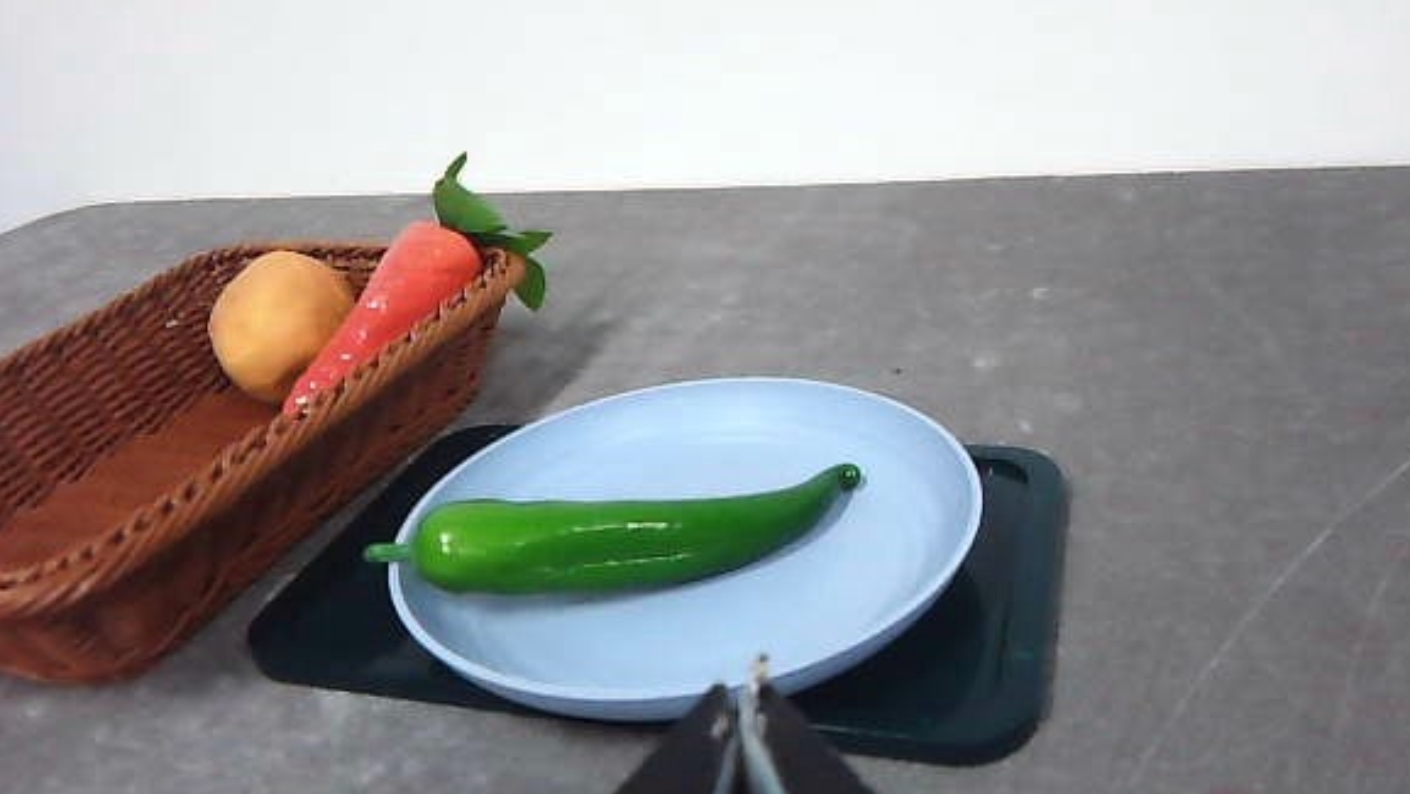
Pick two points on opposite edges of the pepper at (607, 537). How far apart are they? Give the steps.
Physical size ≈ 15.4 cm
Endpoints: (368, 561), (822, 517)
Apparent size = √((822 − 368)² + (561 − 517)²) = 456 px
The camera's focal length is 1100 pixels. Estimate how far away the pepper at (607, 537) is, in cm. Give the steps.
Distance from the camera = focal length × physical size ÷ apparent size = 1100 × 15.4 ÷ 456 = 37.1 cm
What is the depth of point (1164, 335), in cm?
50.0
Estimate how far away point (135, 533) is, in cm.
33.6
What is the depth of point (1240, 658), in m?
0.32
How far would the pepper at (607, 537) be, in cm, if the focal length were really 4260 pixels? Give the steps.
Distance from the camera = focal length × physical size ÷ apparent size = 4260 × 15.4 ÷ 456 = 143.9 cm
